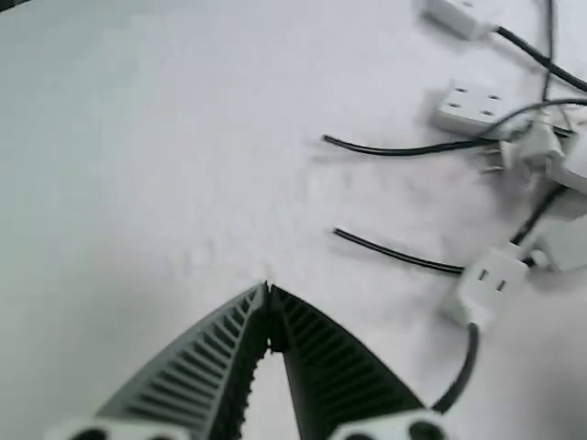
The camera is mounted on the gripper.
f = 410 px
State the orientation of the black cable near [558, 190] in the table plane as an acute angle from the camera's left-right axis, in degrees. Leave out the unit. 47
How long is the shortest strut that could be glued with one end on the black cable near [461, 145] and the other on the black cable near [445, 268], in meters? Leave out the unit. 0.06
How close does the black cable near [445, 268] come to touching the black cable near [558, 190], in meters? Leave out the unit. 0.03
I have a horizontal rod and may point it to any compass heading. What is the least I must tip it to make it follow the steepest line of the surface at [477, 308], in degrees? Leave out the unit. 2
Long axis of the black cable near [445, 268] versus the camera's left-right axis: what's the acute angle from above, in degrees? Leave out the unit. 21
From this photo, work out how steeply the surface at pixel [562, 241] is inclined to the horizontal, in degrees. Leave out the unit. 5
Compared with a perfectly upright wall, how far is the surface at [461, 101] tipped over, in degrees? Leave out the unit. 85
